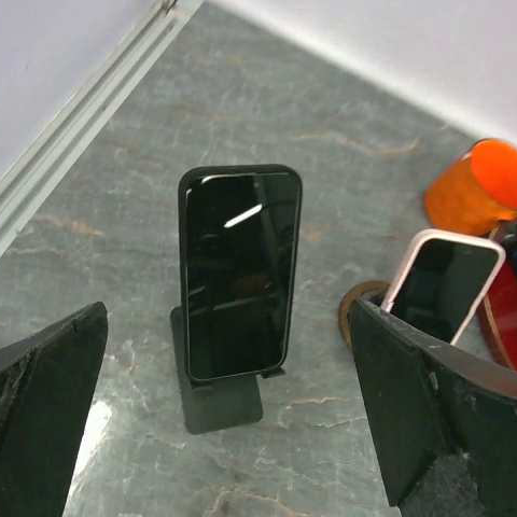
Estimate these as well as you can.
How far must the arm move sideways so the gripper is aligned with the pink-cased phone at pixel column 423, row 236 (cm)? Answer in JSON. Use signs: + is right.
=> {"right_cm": 15.0}
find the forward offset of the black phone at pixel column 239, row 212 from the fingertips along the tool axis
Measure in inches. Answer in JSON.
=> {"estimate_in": 3.9}
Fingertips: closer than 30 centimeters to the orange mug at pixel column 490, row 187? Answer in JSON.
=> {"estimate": false}
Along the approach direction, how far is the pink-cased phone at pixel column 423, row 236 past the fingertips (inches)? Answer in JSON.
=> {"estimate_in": 5.5}
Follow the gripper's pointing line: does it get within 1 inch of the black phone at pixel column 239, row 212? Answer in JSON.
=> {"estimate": false}
